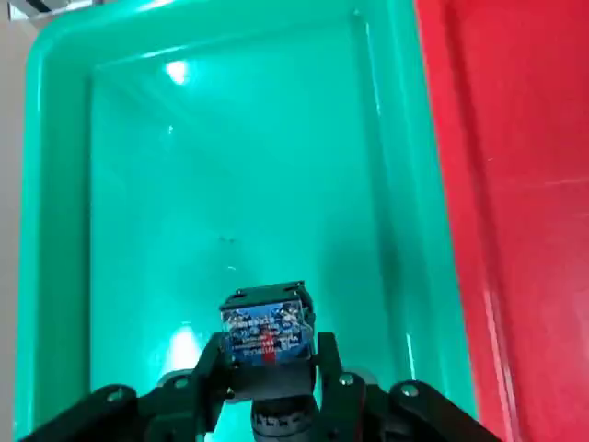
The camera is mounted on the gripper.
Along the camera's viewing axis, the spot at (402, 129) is 20.3 cm out.
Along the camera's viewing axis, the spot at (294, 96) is 24.1 cm out.
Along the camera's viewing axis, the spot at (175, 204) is 24.6 cm out.
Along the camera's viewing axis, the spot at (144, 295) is 24.1 cm out.
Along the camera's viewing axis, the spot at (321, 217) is 22.6 cm out.
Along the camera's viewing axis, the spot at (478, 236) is 18.1 cm out.
